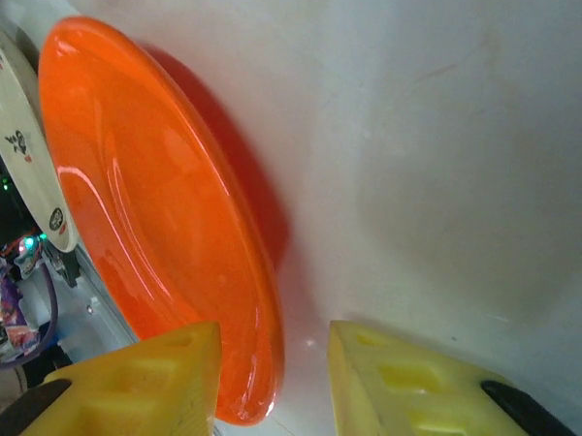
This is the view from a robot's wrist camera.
Operator: right shift needed to reach the round cream plate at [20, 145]? True or false?
Robot: false
Operator: How far does the arm still need to advance before the fingertips are even with the round cream plate? (Unit: centimetres) Leave out the unit.
Robot: 20.0
